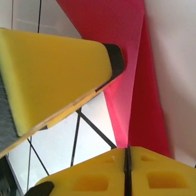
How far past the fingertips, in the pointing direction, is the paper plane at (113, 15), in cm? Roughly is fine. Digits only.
6
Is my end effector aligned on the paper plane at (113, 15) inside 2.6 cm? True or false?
false
